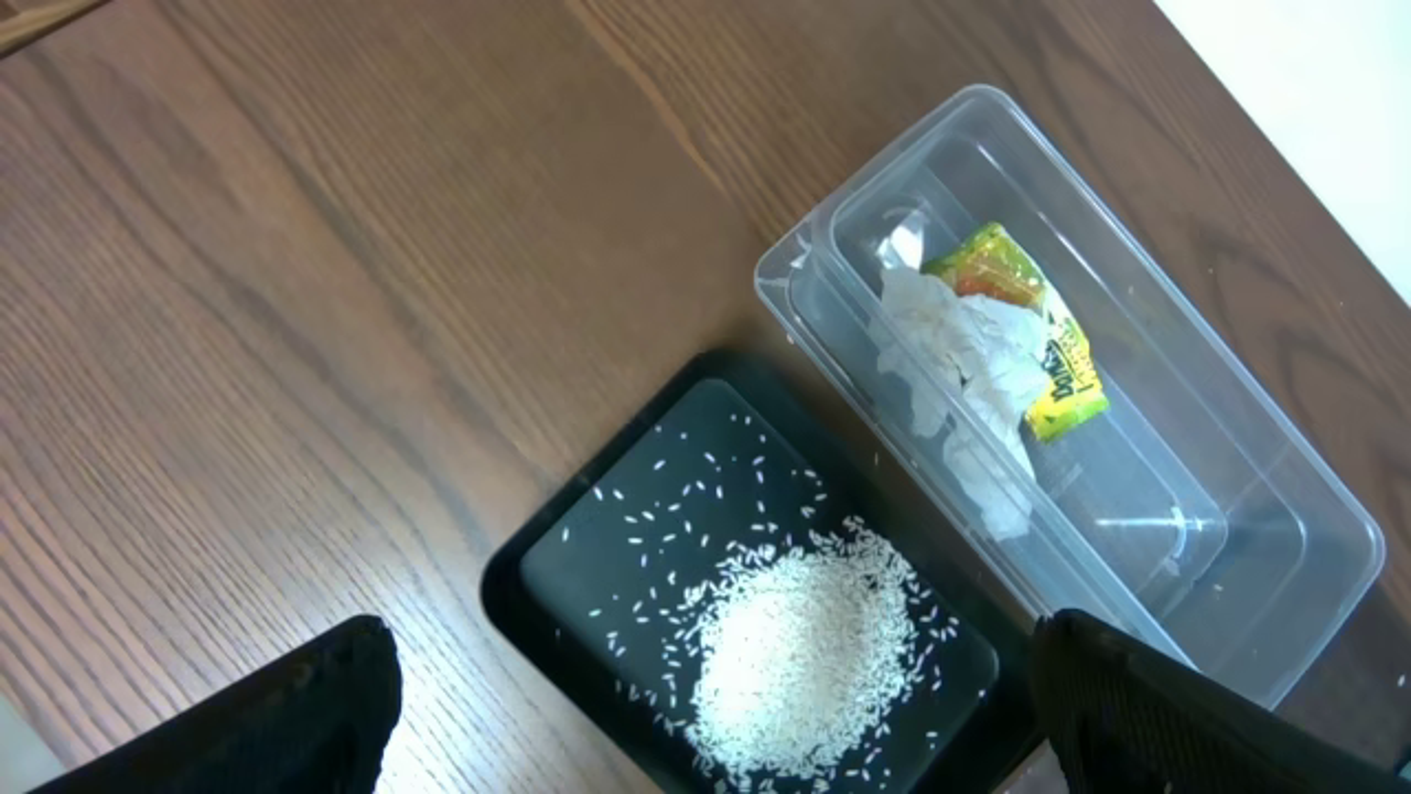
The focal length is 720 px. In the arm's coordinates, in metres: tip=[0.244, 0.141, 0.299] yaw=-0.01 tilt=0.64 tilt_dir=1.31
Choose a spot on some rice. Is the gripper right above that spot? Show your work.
Rice: pixel (799, 649)
Going straight down, the gripper lands at: (606, 547)
Error right in the picture ≈ 0.109 m
Error up in the picture ≈ -0.056 m
Picture right, in the arm's axes = (cos(yaw), sin(yaw)) = (cos(-0.01), sin(-0.01)) = (1.000, -0.010)
Picture up, in the arm's axes = (-sin(yaw), cos(yaw)) = (0.010, 1.000)
Move = error right · picture right + error up · picture up = 0.109 · (1.000, -0.010) + (-0.056) · (0.010, 1.000) = (0.108, -0.057) m
Goal = tip + move = (0.244, 0.141) + (0.108, -0.057) = (0.352, 0.084) m
Length of the move = √(0.108² + (-0.057)²) = 0.122 m
Lined up (within 0.02 m)? 0.122 ≥ 0.02, so no
